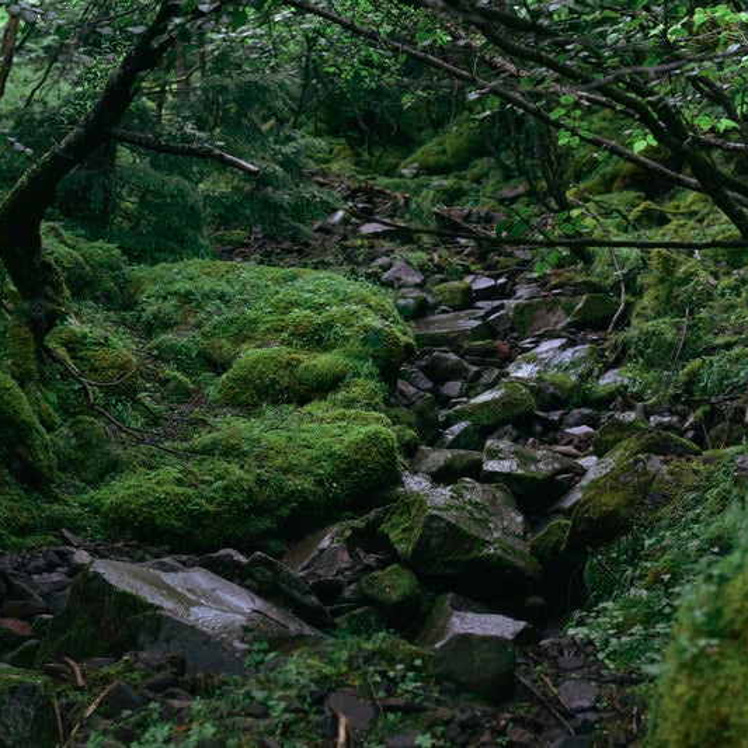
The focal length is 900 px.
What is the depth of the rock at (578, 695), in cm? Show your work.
Edges: (557, 693), (599, 693)
Actual size ~ 15.8 cm
Size in pixels = 599 - 557 = 42 px
Depth = focal length * actual size / size in pixels = 900 * 15.8 / 42 = 338.6 cm
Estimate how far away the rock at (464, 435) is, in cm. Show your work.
Edges: (440, 434), (484, 436)
Actual size ~ 34.2 cm
Size in pixels = sqrt((484 - 440)**2 + (436 - 434)**2) = 44 px
Depth = focal length * actual size / size in pixels = 900 * 34.2 / 44 = 699.5 cm
